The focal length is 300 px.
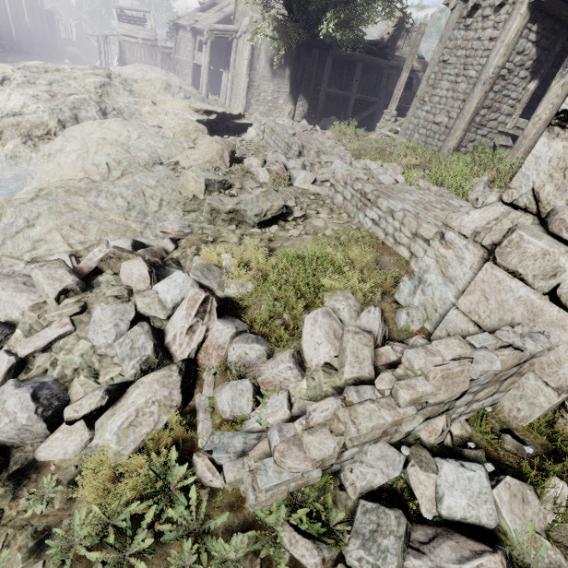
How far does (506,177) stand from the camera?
713cm

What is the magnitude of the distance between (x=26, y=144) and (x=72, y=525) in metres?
11.0

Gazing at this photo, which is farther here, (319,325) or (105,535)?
(319,325)

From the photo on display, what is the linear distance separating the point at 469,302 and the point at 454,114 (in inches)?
426

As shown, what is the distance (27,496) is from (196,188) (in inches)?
195

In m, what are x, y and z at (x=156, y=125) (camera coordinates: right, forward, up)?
(-4.23, 9.88, 5.24)

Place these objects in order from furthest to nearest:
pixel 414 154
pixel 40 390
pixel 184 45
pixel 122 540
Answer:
pixel 184 45
pixel 414 154
pixel 40 390
pixel 122 540

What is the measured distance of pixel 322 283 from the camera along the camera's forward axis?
3.51 meters

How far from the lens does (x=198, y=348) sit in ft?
9.01

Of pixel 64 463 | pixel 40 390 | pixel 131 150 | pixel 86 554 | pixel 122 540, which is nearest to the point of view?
pixel 86 554

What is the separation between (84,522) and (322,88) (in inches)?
965

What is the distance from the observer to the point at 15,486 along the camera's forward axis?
7.27 feet

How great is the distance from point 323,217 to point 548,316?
3591 mm

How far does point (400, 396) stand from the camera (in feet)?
5.21

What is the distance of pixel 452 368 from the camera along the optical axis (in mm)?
1643

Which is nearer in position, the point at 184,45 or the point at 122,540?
the point at 122,540

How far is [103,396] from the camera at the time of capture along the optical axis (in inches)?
92.1

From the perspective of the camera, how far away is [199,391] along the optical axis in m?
2.59

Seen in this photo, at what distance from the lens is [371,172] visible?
247 inches

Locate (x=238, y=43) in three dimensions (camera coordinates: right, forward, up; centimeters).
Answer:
(-354, 2320, 1870)

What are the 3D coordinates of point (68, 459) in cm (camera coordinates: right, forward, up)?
(-167, 230, -137)

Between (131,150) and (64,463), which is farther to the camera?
(131,150)

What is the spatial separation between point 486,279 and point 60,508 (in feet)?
11.5
